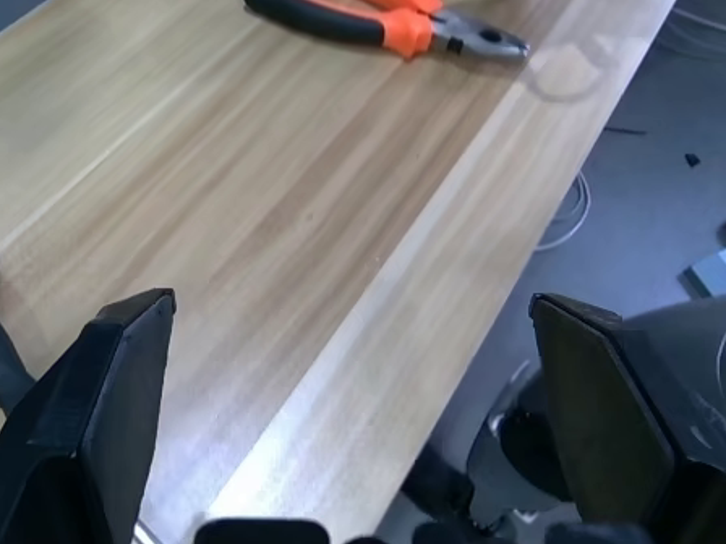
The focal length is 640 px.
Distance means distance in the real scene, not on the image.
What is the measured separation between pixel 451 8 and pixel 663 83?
107.9 cm

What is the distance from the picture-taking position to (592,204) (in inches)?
43.81

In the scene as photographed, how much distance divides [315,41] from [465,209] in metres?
0.128

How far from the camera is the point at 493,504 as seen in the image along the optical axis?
63.0 cm

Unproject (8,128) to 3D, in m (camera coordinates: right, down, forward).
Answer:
(-0.166, -0.067, 0.285)

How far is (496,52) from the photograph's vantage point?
1.129ft

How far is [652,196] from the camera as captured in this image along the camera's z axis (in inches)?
44.96

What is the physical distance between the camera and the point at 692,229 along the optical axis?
44.05 inches

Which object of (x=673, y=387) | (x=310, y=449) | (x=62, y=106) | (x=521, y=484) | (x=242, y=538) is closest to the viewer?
(x=242, y=538)

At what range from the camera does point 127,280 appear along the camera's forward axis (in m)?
0.256

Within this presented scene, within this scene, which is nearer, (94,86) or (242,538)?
(242,538)

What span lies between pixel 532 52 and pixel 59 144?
0.848 ft

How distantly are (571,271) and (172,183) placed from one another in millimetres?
860

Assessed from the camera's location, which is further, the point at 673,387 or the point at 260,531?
the point at 673,387

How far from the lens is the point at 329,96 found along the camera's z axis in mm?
326

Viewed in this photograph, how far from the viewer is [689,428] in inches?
3.32

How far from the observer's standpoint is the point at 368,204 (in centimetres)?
29.5

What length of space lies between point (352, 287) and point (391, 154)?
0.078 m

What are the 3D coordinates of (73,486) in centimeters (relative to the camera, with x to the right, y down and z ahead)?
(-3.8, 2.8, 8.0)

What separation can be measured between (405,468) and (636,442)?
15.8 centimetres

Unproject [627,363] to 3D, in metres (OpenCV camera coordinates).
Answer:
(0.038, 0.013, 0.095)

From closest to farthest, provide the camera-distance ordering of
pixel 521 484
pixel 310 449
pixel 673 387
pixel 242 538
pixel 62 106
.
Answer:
pixel 242 538, pixel 673 387, pixel 310 449, pixel 62 106, pixel 521 484

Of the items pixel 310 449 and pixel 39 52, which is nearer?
pixel 310 449
